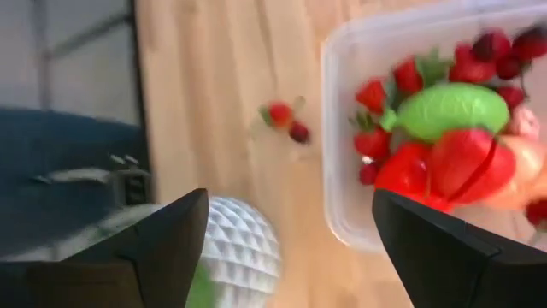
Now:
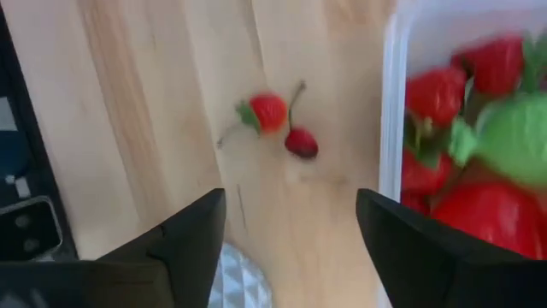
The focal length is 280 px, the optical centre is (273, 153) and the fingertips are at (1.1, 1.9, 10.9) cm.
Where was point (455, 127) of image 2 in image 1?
[384, 111]
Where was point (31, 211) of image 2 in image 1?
[139, 178]
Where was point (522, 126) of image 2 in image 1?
[419, 105]
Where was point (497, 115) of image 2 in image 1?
[409, 102]
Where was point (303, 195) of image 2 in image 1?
[301, 169]
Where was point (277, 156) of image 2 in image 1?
[285, 144]
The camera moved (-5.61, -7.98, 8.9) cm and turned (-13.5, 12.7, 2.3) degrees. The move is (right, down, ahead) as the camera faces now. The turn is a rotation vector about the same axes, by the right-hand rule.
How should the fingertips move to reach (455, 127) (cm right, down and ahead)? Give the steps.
Match in image 1: (384, 111)
Lens distortion: small
Without the rotation = (384, 111) rotated by (13.5, -12.7, -2.3) degrees = (318, 41)
Shift in x = 318 - 455 = -137 px
Pixels from centre = 318 - 273 = 45 px
Depth = (focal length * move right - pixels from centre * move ahead) / shift = (280 * (-5.61) - 45 * 8.9) / (-137) = (-1570.8 - 400.5) / (-137) = -1971.3 / (-137) = 14.4 cm
Right of the camera ≈ 9.5 cm
Down from the camera ≈ -1.4 cm
Offset = (right, down, depth) - fingertips = (9.5, -1.4, 14.4) - (1.1, 1.9, 10.9) = (8.4, -3.3, 3.5) cm
Between the fingers? no
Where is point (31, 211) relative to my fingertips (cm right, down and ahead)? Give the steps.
Match in image 1: (139, 178)
Lens distortion: small
Without the rotation = (139, 178) rotated by (13.5, -12.7, -2.3) degrees = (51, 118)
Shift in y = 118 - 211 = -93 px
Pixels from centre = 118 - 153 = -35 px
Depth = (focal length * move down - pixels from centre * move ahead) / shift = (280 * (-7.98) - (-35) * 8.9) / (-93) = (-2234.4 - (-311.5)) / (-93) = -1922.9 / (-93) = 20.7 cm
Right of the camera ≈ -18.1 cm
Down from the camera ≈ 4.4 cm
Offset = (right, down, depth) - fingertips = (-18.1, 4.4, 20.7) - (1.1, 1.9, 10.9) = (-19.2, 2.5, 9.8) cm
Between the fingers? no
